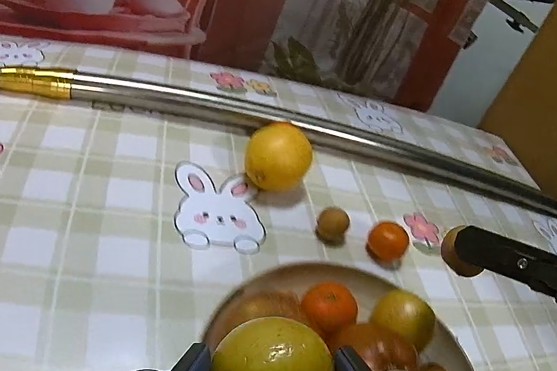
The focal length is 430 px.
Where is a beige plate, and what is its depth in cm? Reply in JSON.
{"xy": [457, 356], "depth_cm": 28.5}
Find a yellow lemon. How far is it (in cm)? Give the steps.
Position in the image: (278, 156)
Endpoints: (278, 122), (278, 192)
Span in pixels = 192 − 122 = 70 px
True span ≈ 6.0 cm
Distance = focal length × true span / span in pixels = 430 × 6.0 / 70 = 36.9 cm
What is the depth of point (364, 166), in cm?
45.9
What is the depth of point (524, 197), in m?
0.53
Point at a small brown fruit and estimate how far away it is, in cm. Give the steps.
Position in the image: (332, 223)
Endpoints: (325, 244), (338, 207)
Span in pixels = √((338 − 325)² + (244 − 207)²) = 39 px
True span ≈ 3.2 cm
Distance = focal length × true span / span in pixels = 430 × 3.2 / 39 = 35.3 cm
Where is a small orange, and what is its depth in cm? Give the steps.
Position in the image: (387, 241)
Endpoints: (371, 229), (403, 254)
Span in pixels = √((403 − 371)² + (254 − 229)²) = 41 px
True span ≈ 3.4 cm
Distance = focal length × true span / span in pixels = 430 × 3.4 / 41 = 35.7 cm
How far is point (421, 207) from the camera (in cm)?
44.3
